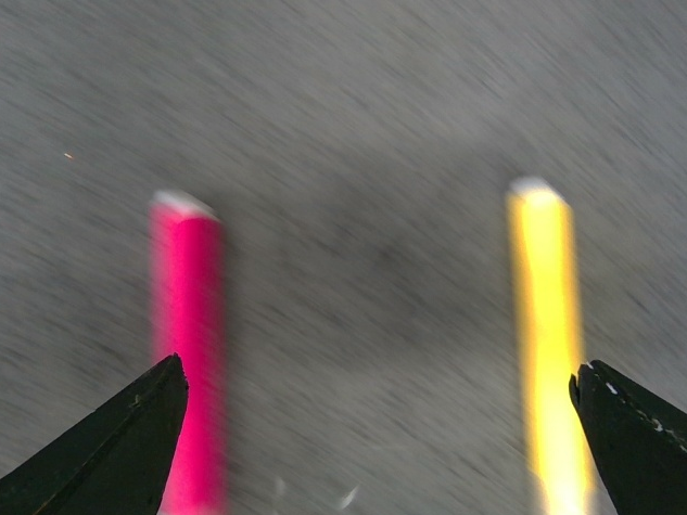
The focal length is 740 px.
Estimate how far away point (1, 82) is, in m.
0.264
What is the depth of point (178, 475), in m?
0.234
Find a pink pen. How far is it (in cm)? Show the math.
Position in the image: (189, 326)
Edges: (153, 356), (225, 355)
Apparent span = √((225 − 153)² + (356 − 355)²) = 72 px
Real span ≈ 2.3 cm
Depth = focal length × real span ÷ apparent span = 740 × 2.3 ÷ 72 = 23.6 cm
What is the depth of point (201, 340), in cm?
24.4
